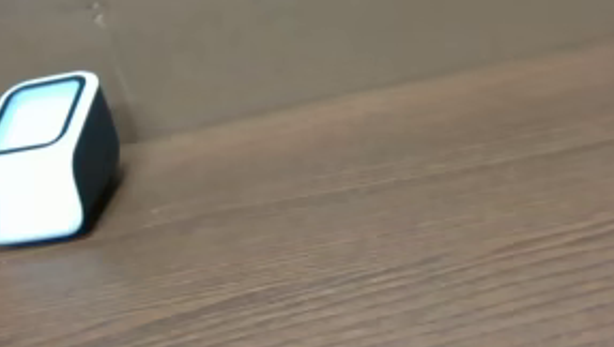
- i need the depth for the spot at pixel (63, 277)
Answer in a sentence.
- The range from the camera to the spot at pixel (63, 277) is 47.0 cm.
- i need the depth for the spot at pixel (18, 311)
Answer in a sentence.
- The range from the camera to the spot at pixel (18, 311) is 44.6 cm.
- i need the depth for the spot at pixel (409, 140)
Answer in a sentence.
- The range from the camera to the spot at pixel (409, 140) is 52.4 cm.
- i need the depth for the spot at pixel (375, 260)
Answer in a sentence.
- The range from the camera to the spot at pixel (375, 260) is 40.7 cm.
- i need the depth for the spot at pixel (405, 123)
Answer in a sentence.
- The range from the camera to the spot at pixel (405, 123) is 55.1 cm.
- i need the depth for the spot at pixel (523, 298)
Answer in a sentence.
- The range from the camera to the spot at pixel (523, 298) is 35.1 cm.
